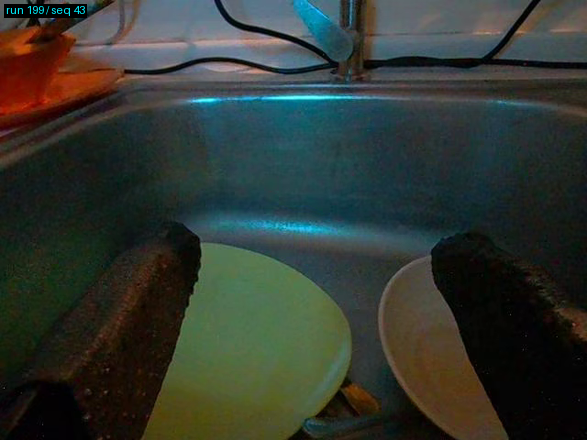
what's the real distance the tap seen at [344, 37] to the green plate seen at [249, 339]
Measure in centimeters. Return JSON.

{"estimate_cm": 28.2}

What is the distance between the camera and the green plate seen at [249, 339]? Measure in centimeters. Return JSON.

{"estimate_cm": 30.0}

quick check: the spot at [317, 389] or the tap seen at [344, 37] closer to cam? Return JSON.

{"estimate": "spot at [317, 389]"}

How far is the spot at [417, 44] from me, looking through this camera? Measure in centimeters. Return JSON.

{"estimate_cm": 40.0}

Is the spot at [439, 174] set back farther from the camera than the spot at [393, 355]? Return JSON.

{"estimate": true}

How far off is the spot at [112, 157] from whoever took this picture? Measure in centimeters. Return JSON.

{"estimate_cm": 34.8}

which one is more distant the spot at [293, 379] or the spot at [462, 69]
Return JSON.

{"estimate": "spot at [462, 69]"}

